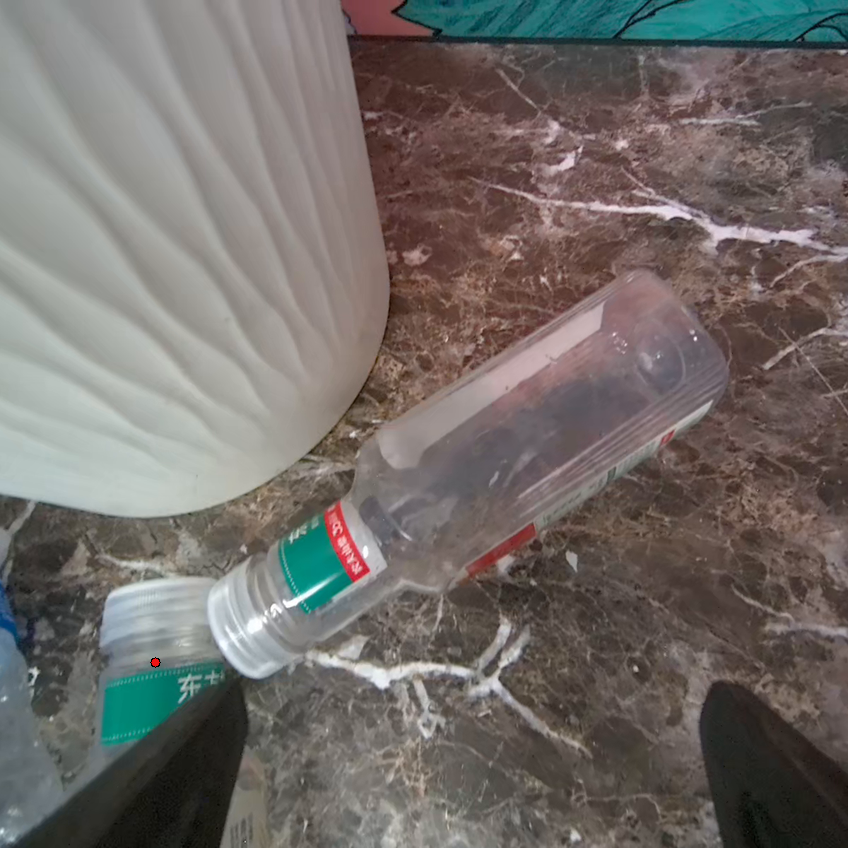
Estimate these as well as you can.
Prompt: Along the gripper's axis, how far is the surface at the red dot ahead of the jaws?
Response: 5.4 cm

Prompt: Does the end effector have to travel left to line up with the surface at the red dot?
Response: yes

